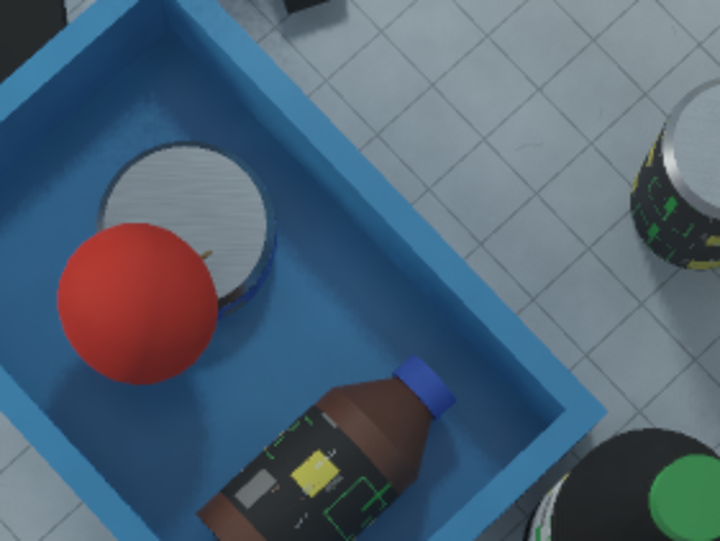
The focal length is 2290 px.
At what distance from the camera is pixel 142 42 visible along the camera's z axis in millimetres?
1120

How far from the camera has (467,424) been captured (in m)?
1.101

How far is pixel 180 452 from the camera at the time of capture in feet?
3.599

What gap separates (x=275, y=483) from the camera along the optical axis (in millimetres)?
1038

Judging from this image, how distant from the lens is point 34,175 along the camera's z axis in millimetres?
1122

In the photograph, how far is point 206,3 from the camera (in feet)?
3.490
